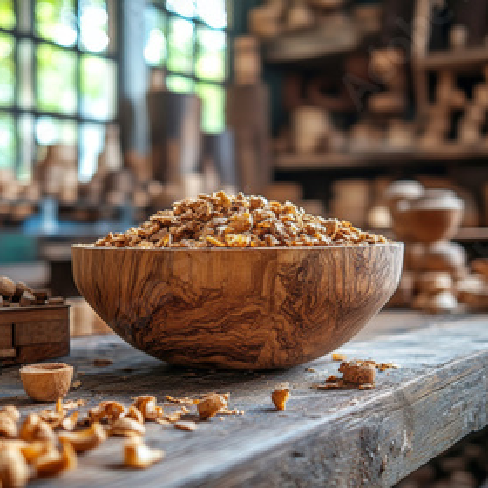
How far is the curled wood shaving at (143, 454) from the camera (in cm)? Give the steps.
Edges: (122, 452), (164, 452)
Real size ≈ 3.6 cm
Size in pixels = 164 - 122 = 42 px
Focal length ≈ 700 px
Distance = focal length · real size / size in pixels = 700 · 3.6 / 42 = 60.0 cm
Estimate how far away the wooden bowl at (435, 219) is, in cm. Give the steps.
Edges: (406, 216), (463, 216)
Real size ≈ 16.8 cm
Size in pixels = 463 - 406 = 57 px
Distance = focal length · real size / size in pixels = 700 · 16.8 / 57 = 206.3 cm
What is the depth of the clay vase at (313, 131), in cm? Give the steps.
Edges: (310, 105), (310, 154)
Real size ≈ 27.7 cm
Size in pixels = 154 - 105 = 49 px
Distance = focal length · real size / size in pixels = 700 · 27.7 / 49 = 395.7 cm
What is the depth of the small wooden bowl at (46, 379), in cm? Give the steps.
Edges: (19, 376), (73, 376)
Real size ≈ 6.5 cm
Size in pixels = 73 - 19 = 54 px
Distance = focal length · real size / size in pixels = 700 · 6.5 / 54 = 84.3 cm
